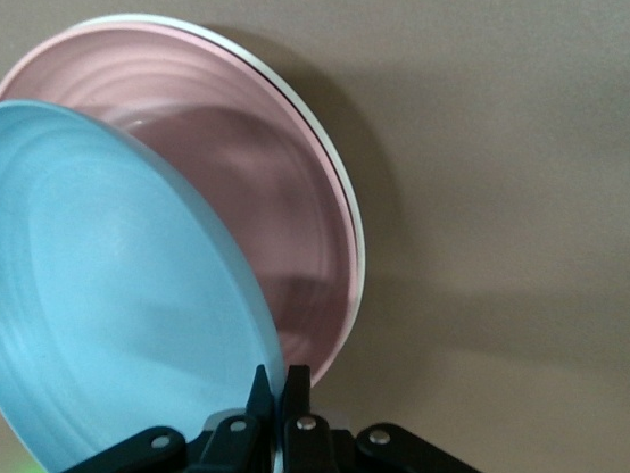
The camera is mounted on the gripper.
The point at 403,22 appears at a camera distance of 16.9 centimeters.
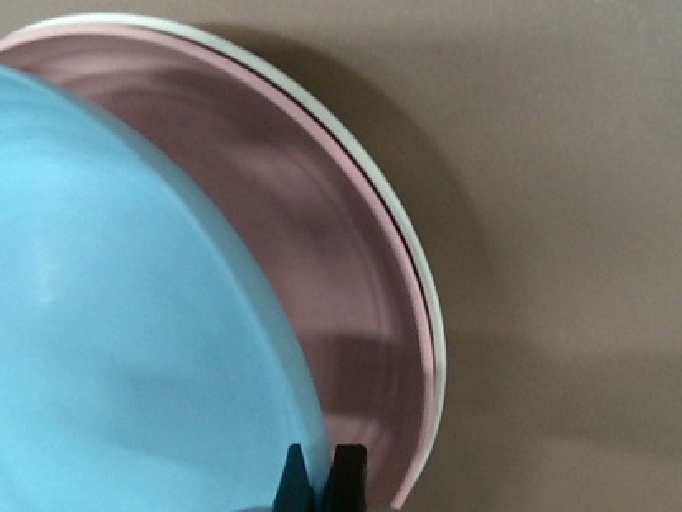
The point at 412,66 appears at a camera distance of 18.3 centimeters.
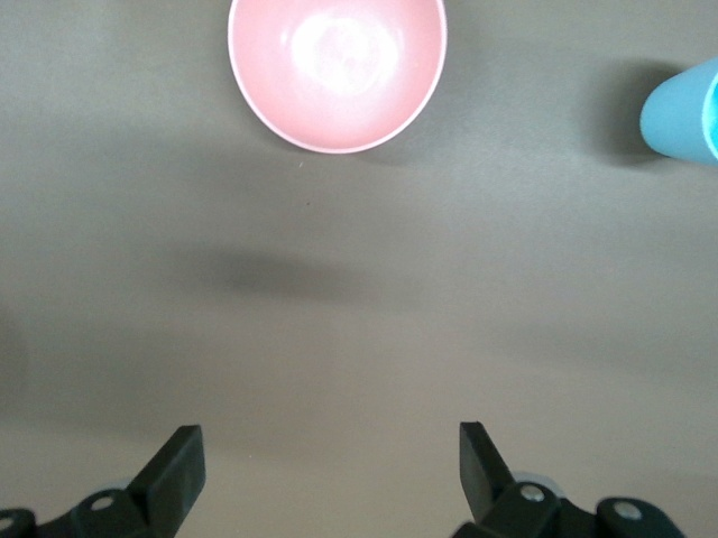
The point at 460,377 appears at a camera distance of 38.3 centimeters.
